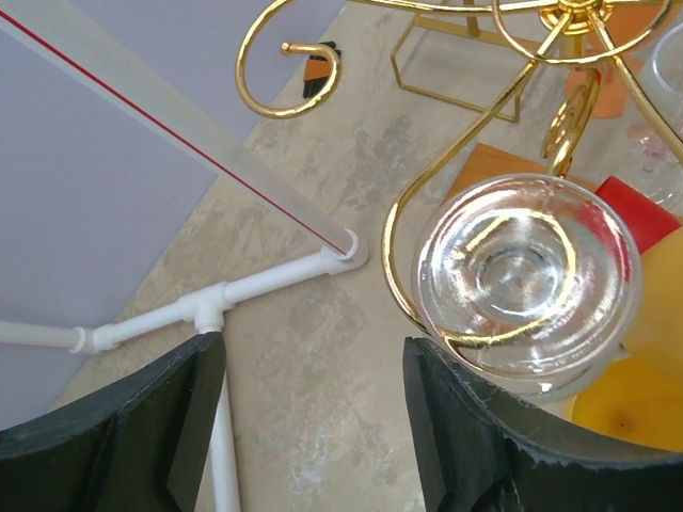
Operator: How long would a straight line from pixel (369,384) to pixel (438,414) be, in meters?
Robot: Around 0.386 meters, point to point.
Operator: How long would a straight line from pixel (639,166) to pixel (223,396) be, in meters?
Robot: Around 0.479 meters, point to point.
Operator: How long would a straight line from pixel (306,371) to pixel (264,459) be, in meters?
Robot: Around 0.103 meters, point to point.
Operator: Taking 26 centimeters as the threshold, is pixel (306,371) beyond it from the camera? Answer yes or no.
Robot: Yes.
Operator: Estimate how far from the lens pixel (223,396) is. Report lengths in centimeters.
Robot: I'd say 50.0 centimeters.
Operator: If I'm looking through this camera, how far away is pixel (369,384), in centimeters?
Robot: It's 46.7 centimeters away.
